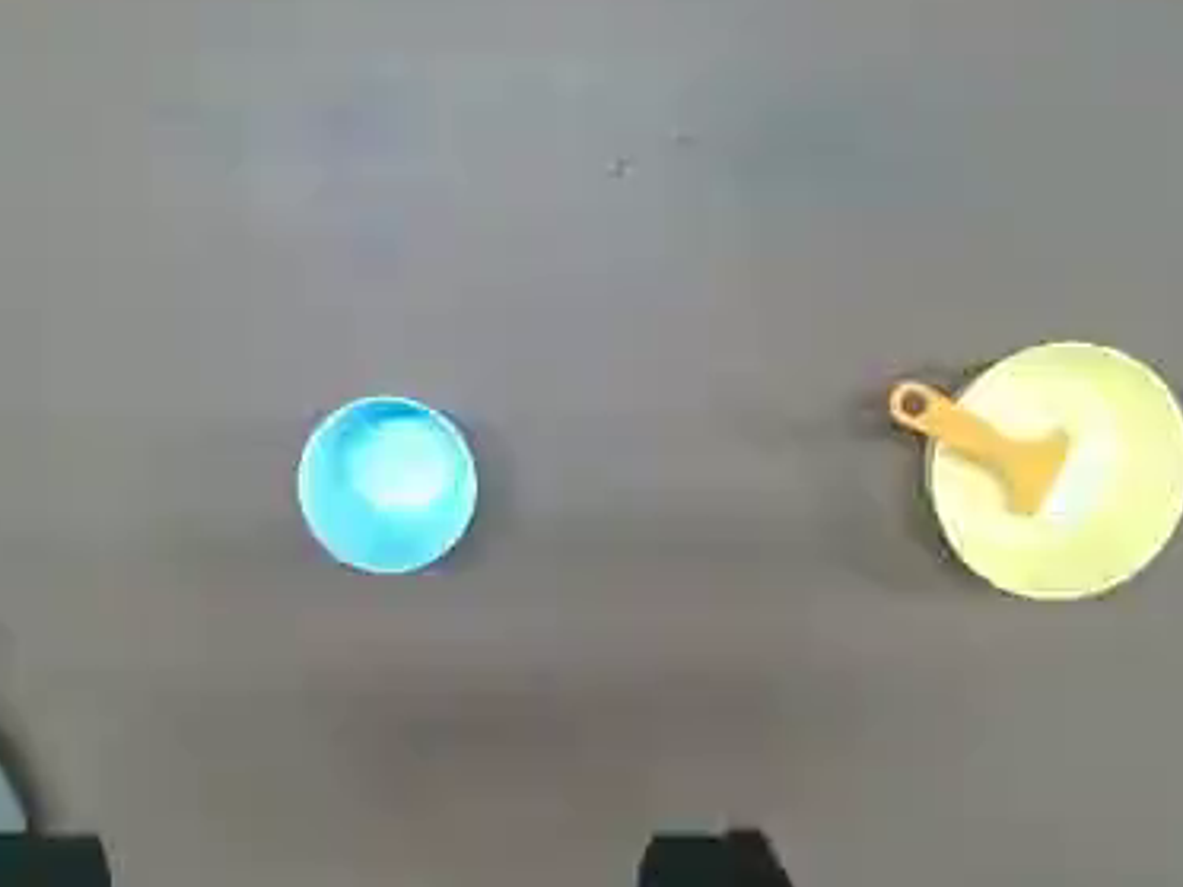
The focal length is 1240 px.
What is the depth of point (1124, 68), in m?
0.574
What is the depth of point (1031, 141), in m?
0.580
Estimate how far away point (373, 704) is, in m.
0.626
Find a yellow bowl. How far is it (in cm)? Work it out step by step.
Location: (1114, 507)
Endpoints: (1060, 344), (1060, 599)
Apparent size = 599 - 344 = 255 px
Physical size: about 11.8 cm
Distance = focal length * physical size / apparent size = 1240 * 11.8 / 255 = 57.4 cm
